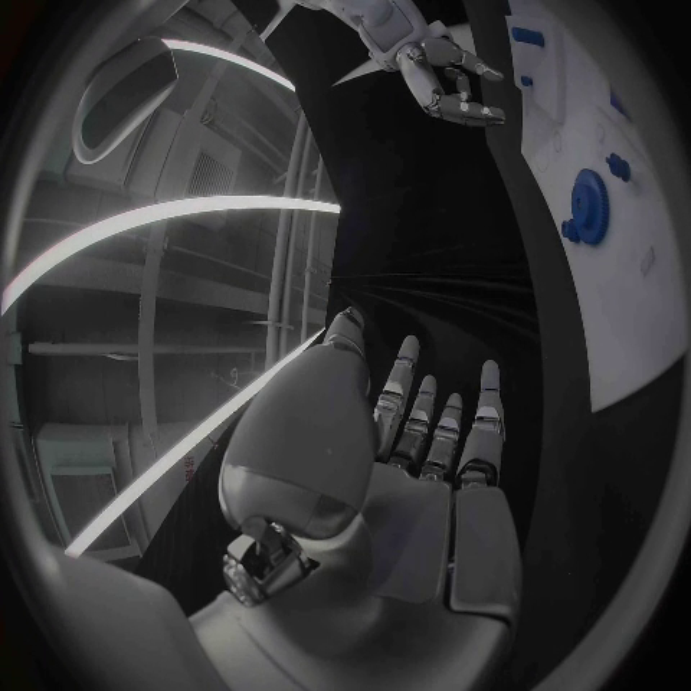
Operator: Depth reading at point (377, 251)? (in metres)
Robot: 1.43 m
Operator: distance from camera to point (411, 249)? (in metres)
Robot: 1.27 m
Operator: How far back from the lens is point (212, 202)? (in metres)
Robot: 1.10 m
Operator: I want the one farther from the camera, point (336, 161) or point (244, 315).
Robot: point (244, 315)
